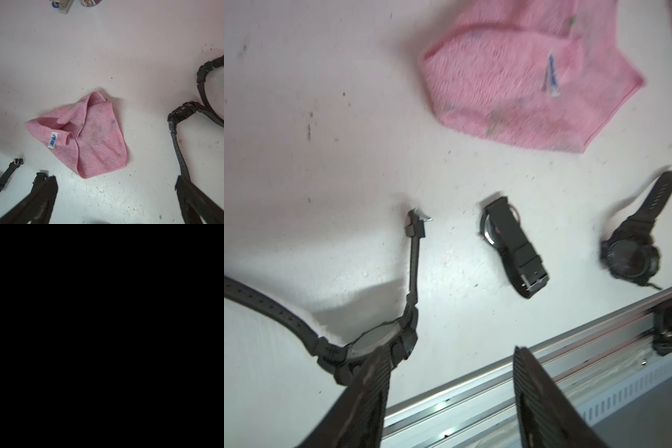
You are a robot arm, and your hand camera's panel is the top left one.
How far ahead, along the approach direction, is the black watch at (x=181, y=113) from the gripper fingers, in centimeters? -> That'd be 12.9 cm.
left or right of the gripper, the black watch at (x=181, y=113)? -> Right, that's it.
